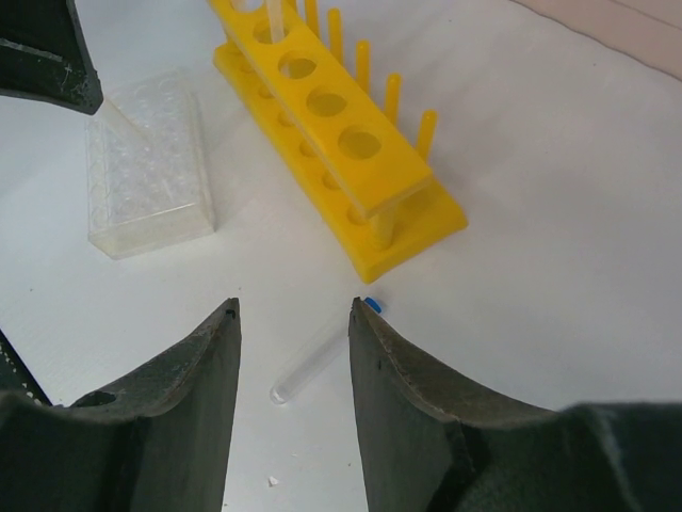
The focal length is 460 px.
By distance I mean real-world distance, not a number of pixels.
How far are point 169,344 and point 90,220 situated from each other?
110 millimetres

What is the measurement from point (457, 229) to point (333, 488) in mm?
173

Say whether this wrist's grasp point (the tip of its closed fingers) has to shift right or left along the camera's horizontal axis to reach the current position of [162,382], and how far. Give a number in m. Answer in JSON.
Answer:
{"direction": "left", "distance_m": 0.017}

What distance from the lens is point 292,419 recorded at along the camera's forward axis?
26.6 centimetres

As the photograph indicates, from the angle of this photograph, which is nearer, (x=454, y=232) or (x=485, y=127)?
(x=454, y=232)

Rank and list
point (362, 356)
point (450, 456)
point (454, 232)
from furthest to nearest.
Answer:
point (454, 232), point (362, 356), point (450, 456)

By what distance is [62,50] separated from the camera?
0.20m

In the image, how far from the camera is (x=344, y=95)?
0.24 metres

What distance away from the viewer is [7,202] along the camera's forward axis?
0.34 m

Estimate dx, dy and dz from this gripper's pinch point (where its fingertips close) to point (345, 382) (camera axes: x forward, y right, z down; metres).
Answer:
(0.125, 0.017, 0.058)

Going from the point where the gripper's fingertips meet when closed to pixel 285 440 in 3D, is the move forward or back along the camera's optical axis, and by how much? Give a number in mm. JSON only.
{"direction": "forward", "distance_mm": 113}

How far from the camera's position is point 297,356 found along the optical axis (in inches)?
11.02

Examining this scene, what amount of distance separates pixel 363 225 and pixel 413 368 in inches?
8.23

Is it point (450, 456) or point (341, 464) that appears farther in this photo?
point (341, 464)

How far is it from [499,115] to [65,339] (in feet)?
1.12

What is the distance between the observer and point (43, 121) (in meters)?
0.37

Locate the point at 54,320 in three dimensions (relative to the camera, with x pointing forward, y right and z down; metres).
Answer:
(0.295, -0.195, 0.044)

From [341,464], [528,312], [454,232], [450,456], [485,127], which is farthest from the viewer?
[485,127]

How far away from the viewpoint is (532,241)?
303mm

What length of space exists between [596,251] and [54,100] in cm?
32.0

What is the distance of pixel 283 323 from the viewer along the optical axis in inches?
11.37

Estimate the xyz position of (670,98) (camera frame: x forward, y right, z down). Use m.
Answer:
(0.340, 0.230, -0.110)

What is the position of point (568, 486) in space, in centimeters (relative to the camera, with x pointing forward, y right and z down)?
(3.7, 1.8, 1.8)

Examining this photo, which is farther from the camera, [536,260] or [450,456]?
[536,260]

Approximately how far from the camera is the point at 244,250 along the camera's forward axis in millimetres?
310

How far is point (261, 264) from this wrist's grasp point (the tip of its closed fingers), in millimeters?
162

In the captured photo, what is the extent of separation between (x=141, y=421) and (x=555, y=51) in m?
0.40
